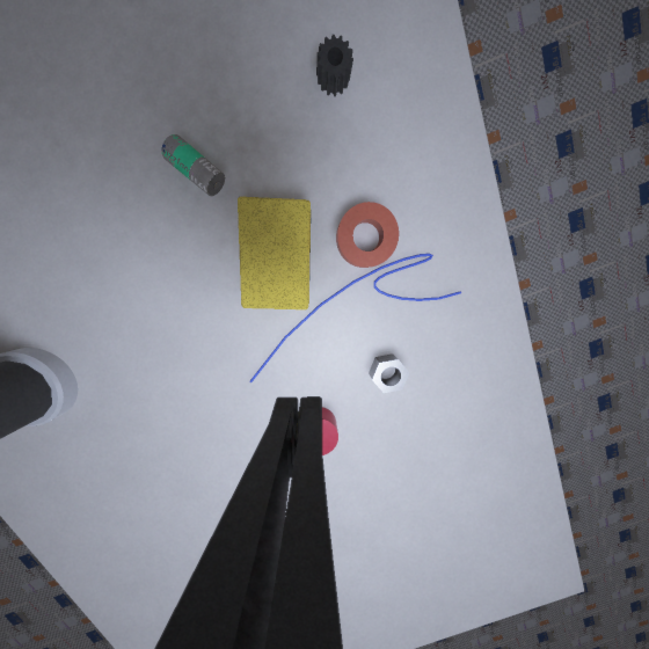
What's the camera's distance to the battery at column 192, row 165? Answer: 0.221m
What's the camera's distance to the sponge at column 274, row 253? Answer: 0.229m
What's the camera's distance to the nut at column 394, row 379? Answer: 0.290m
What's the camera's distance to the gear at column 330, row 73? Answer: 0.214m
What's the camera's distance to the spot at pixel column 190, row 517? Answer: 0.330m
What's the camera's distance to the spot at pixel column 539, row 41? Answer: 0.962m
